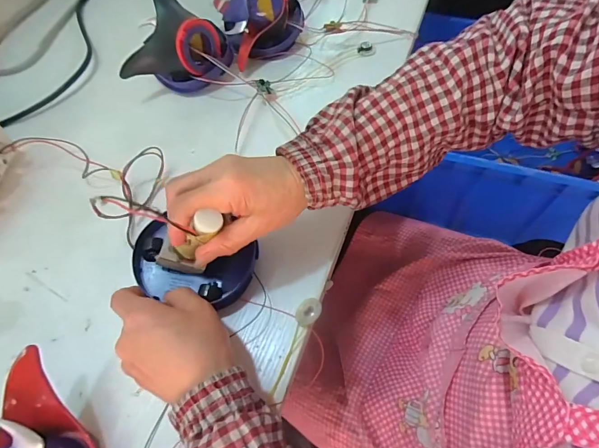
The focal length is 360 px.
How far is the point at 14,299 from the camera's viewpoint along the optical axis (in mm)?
360

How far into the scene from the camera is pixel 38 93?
50.8 centimetres

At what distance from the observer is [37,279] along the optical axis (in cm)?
37.1

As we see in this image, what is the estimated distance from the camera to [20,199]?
1.395ft

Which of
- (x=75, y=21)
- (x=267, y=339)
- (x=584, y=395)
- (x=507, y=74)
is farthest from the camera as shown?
(x=75, y=21)

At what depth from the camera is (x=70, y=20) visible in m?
0.600

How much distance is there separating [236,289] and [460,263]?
1.100 ft

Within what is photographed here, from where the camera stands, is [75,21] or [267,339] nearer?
[267,339]

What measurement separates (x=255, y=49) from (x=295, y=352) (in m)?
0.410

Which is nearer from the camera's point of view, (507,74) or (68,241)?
(507,74)

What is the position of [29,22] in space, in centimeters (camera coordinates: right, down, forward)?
(-41.8, -31.2, 60.7)

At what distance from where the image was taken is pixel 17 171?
44.6cm

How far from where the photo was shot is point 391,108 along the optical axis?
0.295m

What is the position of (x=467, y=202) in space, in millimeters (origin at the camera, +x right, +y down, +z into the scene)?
(324, -40, 676)

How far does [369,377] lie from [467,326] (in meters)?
0.146

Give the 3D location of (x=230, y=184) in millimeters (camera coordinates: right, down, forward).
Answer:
(-49, -28, 265)

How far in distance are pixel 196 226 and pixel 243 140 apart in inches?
8.10

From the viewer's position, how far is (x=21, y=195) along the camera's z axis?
428mm

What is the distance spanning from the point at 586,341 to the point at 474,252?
282 mm

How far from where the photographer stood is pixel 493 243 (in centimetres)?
50.5

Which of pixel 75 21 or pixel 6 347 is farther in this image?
pixel 75 21

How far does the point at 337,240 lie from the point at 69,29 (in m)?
0.543

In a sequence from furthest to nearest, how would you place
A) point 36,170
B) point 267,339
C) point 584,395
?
1. point 36,170
2. point 267,339
3. point 584,395
